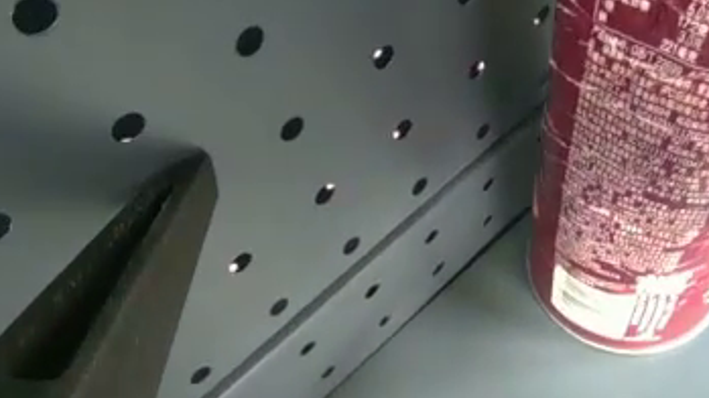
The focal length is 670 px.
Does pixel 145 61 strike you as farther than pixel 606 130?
No

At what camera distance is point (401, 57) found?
0.135m

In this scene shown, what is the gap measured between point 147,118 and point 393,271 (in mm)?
104

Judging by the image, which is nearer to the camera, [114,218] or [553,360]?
[114,218]

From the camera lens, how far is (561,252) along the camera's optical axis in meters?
0.184

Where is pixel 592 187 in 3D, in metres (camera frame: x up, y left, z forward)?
(0.003, -0.056, 0.151)

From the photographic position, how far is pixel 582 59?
0.413 feet

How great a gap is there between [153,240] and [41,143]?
0.066 ft

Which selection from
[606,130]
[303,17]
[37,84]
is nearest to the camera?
[37,84]

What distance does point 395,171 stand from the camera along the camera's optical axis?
0.162 metres

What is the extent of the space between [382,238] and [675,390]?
0.108 meters

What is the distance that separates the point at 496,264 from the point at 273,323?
95 millimetres

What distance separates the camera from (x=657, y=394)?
0.653 ft

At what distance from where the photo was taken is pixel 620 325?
19.4 cm

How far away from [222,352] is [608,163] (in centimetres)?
10.0

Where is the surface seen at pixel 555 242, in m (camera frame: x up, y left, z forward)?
(-0.012, -0.058, 0.185)

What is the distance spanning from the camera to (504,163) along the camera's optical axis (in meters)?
0.201

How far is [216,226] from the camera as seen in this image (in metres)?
0.132

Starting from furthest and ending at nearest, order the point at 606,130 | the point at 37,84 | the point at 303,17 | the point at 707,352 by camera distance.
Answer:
the point at 707,352, the point at 606,130, the point at 303,17, the point at 37,84

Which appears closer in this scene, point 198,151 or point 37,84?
point 37,84

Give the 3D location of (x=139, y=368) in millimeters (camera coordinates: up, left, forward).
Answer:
(-24, 30, 95)

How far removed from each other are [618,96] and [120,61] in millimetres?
87

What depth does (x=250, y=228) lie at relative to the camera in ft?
0.457
